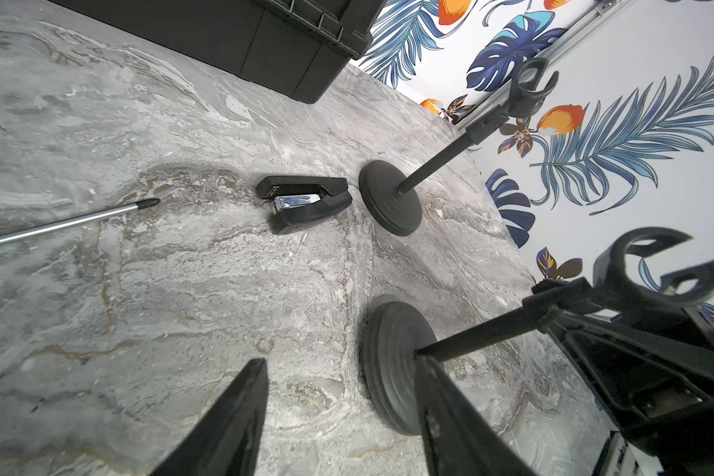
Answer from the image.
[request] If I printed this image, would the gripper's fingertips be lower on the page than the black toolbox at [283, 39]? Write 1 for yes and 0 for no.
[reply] 1
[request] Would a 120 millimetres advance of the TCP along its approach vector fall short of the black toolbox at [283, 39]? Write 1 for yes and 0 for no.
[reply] 1
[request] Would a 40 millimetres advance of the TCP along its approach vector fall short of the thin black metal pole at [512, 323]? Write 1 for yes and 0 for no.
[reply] 1
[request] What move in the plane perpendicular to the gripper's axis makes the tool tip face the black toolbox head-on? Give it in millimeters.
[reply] 60 millimetres left and 117 millimetres up
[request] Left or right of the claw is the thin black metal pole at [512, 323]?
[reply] right
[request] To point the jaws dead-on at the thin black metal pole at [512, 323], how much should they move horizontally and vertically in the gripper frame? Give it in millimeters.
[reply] 110 millimetres right and 48 millimetres down
